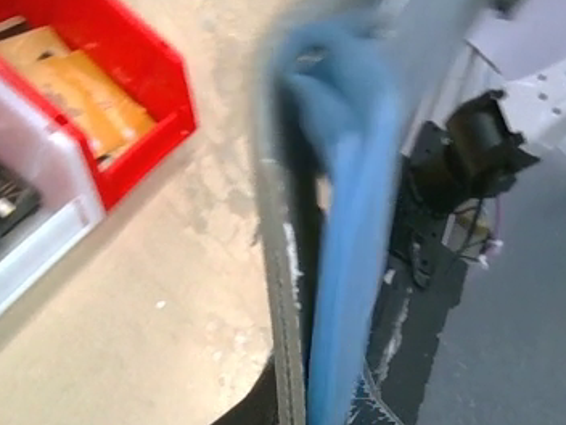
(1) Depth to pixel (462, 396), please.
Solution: Approximately 0.584 metres
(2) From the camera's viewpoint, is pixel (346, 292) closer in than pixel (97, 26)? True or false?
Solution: True
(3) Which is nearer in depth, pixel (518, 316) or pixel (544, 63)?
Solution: Pixel (518, 316)
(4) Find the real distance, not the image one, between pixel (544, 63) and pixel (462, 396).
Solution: Approximately 0.501 metres
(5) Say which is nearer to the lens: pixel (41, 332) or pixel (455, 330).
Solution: Pixel (41, 332)
